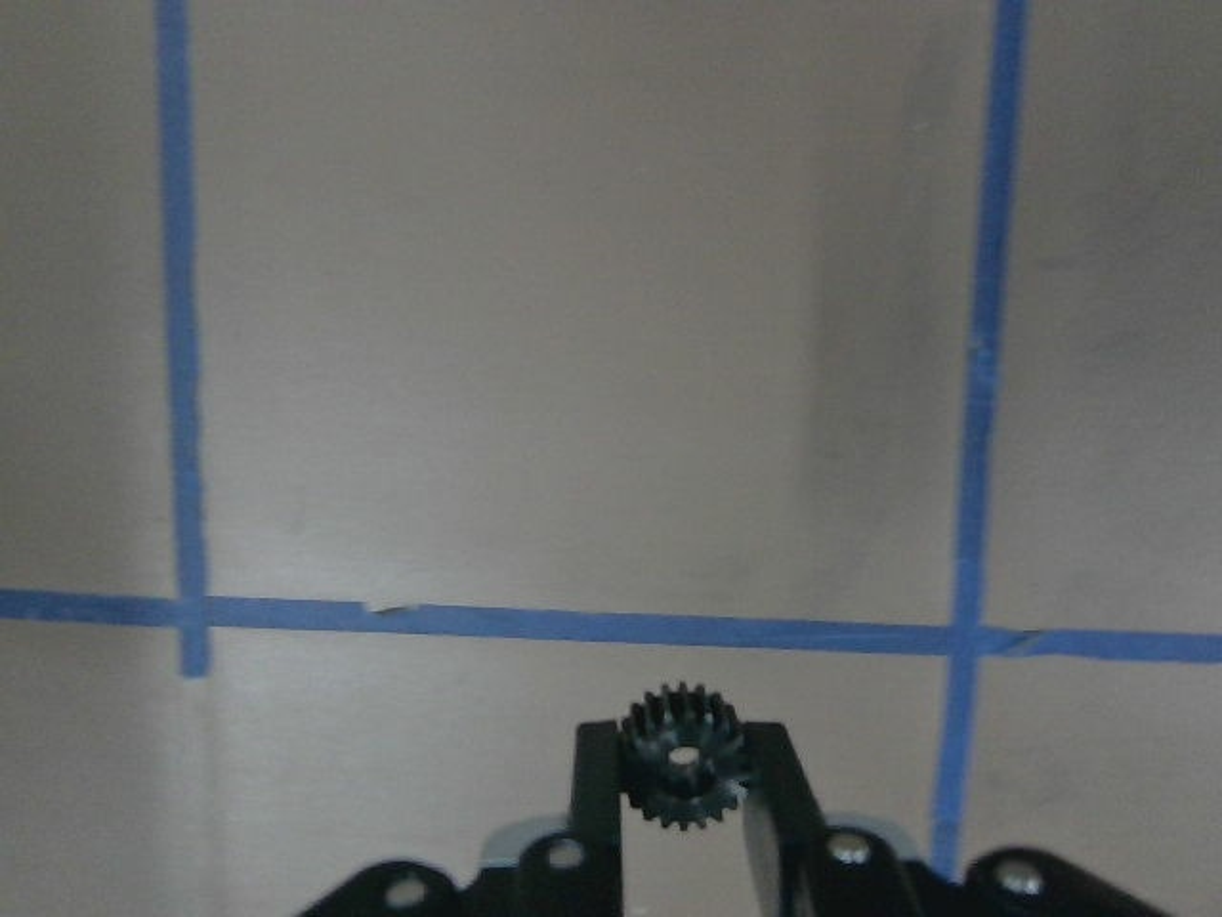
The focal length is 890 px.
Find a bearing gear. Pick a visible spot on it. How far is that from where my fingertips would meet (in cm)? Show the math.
Where the fingertips would meet: pixel (680, 778), depth ≈ 16.0 cm
Bearing gear: pixel (680, 740), depth ≈ 14.4 cm
Ahead = object depth - fingertip depth = 14.4 - 16.0 = -1.6 cm
Right of the fingertips ≈ -0.1 cm
Down from the fingertips ≈ -1.2 cm
Distance = √(ahead² + right² + down²) = √((-1.6)² + (-0.1)² + (-1.2)²) = 2.0 cm
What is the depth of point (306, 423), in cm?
27.5
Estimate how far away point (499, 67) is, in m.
0.260
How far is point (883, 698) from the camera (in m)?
0.290
